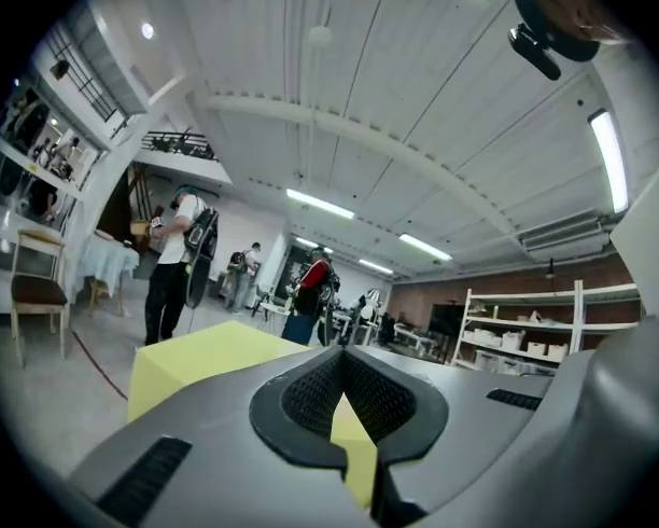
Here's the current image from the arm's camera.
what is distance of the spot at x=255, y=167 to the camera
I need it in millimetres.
2819 millimetres.
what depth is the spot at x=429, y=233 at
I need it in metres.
2.934 metres.
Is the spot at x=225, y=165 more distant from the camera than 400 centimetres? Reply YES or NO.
NO.
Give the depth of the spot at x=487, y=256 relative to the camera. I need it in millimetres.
2657 millimetres.
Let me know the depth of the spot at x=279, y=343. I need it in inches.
30.0 inches.
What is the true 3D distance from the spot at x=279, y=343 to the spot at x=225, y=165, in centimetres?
337.2 centimetres.
